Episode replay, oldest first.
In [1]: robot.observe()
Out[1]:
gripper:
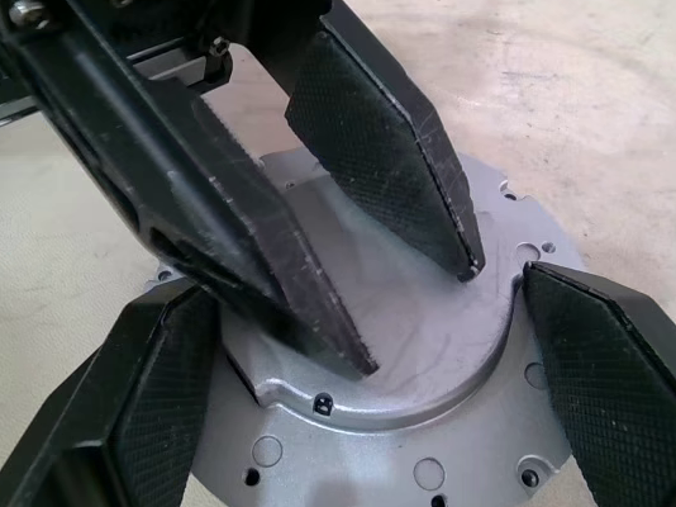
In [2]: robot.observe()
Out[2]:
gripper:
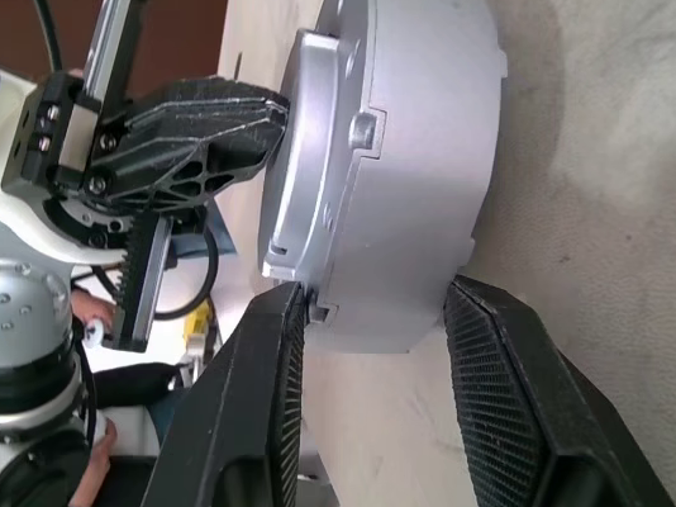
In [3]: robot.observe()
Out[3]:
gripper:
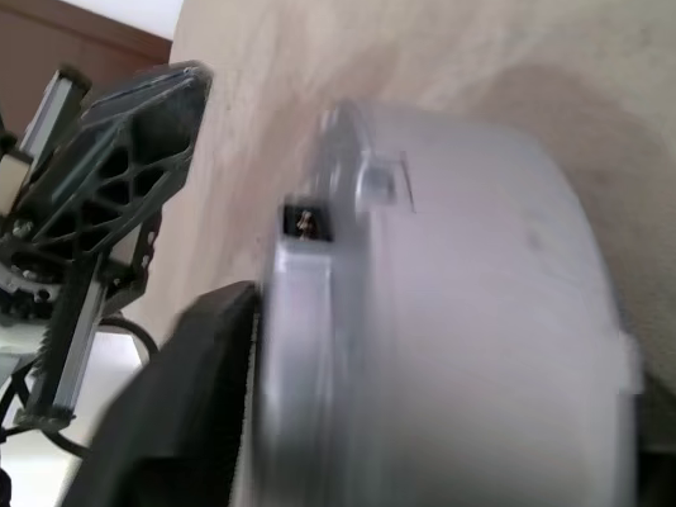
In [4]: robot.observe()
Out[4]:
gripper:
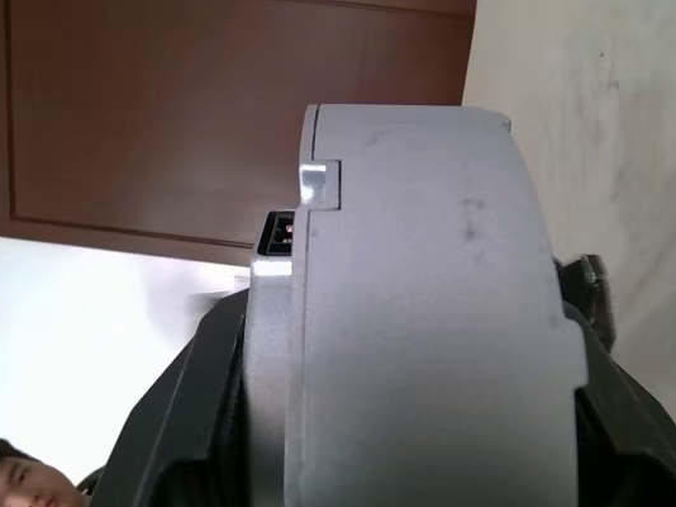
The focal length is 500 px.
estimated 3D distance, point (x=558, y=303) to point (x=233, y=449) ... 0.044 m
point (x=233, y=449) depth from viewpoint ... 0.061 m
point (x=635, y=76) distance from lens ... 0.254 m
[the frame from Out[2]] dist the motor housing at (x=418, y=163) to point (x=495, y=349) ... 0.031 m
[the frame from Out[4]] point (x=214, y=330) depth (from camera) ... 0.075 m
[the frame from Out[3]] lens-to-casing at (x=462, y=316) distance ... 0.062 m
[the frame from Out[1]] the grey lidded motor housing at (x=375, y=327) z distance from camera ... 0.087 m
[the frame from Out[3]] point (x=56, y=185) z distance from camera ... 0.124 m
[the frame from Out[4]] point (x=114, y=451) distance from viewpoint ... 0.061 m
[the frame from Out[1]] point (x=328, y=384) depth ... 0.081 m
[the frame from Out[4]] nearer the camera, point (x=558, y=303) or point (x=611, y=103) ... point (x=558, y=303)
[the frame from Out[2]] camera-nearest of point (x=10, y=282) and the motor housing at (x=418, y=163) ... the motor housing at (x=418, y=163)
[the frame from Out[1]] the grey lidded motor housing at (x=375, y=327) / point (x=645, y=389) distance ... 0.040 m
